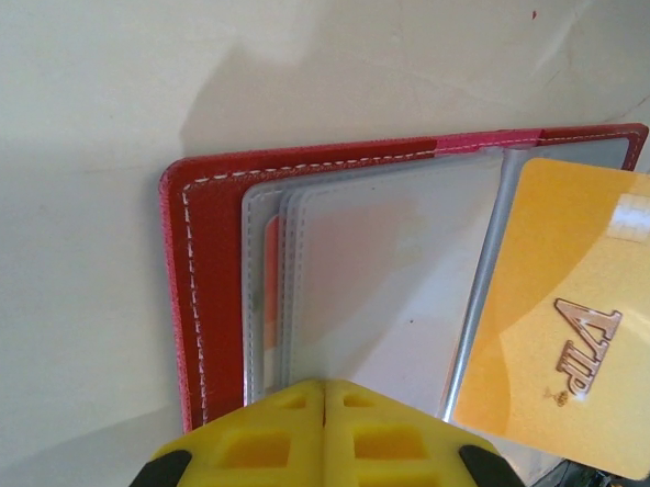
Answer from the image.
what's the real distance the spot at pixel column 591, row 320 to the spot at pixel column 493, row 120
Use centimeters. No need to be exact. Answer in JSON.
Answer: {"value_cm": 5}
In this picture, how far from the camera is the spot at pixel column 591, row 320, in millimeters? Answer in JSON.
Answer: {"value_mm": 105}
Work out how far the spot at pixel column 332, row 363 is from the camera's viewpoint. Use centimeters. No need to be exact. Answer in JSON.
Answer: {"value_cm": 9}
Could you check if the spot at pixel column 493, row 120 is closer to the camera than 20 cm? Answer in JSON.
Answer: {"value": true}
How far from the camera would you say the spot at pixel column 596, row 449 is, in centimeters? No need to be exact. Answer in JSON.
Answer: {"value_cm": 11}
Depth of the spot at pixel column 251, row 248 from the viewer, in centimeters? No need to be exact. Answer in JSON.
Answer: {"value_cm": 7}
